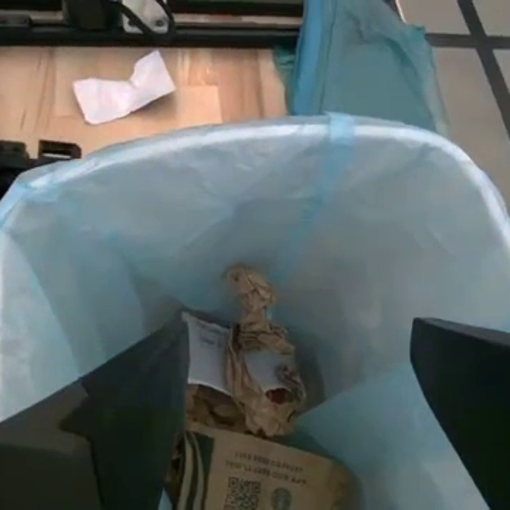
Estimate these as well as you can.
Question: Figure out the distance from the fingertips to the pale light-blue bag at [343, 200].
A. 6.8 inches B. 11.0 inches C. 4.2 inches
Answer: C

